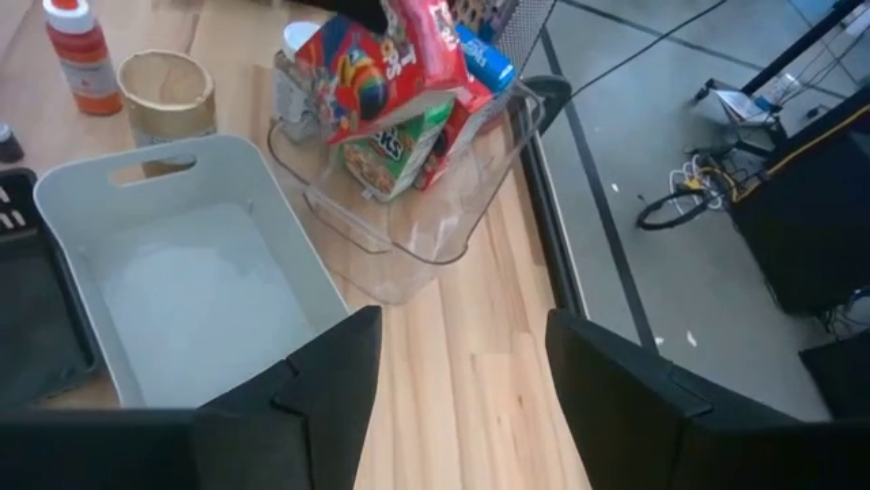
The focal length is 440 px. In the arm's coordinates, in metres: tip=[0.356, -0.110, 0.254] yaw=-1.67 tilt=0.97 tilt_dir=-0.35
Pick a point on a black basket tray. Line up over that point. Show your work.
Black basket tray: pixel (49, 358)
Where the gripper would land: (321, 456)
Error right in the picture ≈ -0.188 m
Error up in the picture ≈ 0.049 m
Picture right, in the arm's axes = (cos(yaw), sin(yaw)) = (cos(-1.67), sin(-1.67)) = (-0.099, -0.995)
Picture up, in the arm's axes = (-sin(yaw), cos(yaw)) = (0.995, -0.099)
Move = error right × picture right + error up × picture up = -0.188 × (-0.099, -0.995) + 0.049 × (0.995, -0.099) = (0.067, 0.182) m
Target = tip + move = (0.356, -0.110) + (0.067, 0.182) = (0.423, 0.072) m
Distance to move = √(0.067² + 0.182²) = 0.194 m
Already lined up (within 0.02 m)? 0.194 ≥ 0.02, so no
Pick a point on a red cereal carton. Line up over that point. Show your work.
Red cereal carton: pixel (388, 75)
Where the gripper would land: (321, 456)
Error right in the picture ≈ -0.013 m (measured in the arm's xy plane; from this camera angle, the point appears right of the landing spot)
Error up in the picture ≈ 0.190 m
Picture right, in the arm's axes = (cos(yaw), sin(yaw)) = (cos(-1.67), sin(-1.67)) = (-0.099, -0.995)
Picture up, in the arm's axes = (-sin(yaw), cos(yaw)) = (0.995, -0.099)
Move = error right × picture right + error up × picture up = -0.013 × (-0.099, -0.995) + 0.190 × (0.995, -0.099) = (0.190, -0.006) m
Target = tip + move = (0.356, -0.110) + (0.190, -0.006) = (0.546, -0.116) m
Distance to move = √(0.190² + (-0.006)²) = 0.190 m
Already lined up (within 0.02 m)? 0.190 ≥ 0.02, so no
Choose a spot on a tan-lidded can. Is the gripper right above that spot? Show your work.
Tan-lidded can: pixel (167, 83)
Where the gripper would land: (321, 456)
Error right in the picture ≈ -0.153 m
Error up in the picture ≈ 0.217 m
Picture right, in the arm's axes = (cos(yaw), sin(yaw)) = (cos(-1.67), sin(-1.67)) = (-0.099, -0.995)
Picture up, in the arm's axes = (-sin(yaw), cos(yaw)) = (0.995, -0.099)
Move = error right × picture right + error up × picture up = -0.153 × (-0.099, -0.995) + 0.217 × (0.995, -0.099) = (0.231, 0.131) m
Target = tip + move = (0.356, -0.110) + (0.231, 0.131) = (0.587, 0.021) m
Distance to move = √(0.231² + 0.131²) = 0.266 m
Lined up (within 0.02 m)? 0.266 ≥ 0.02, so no
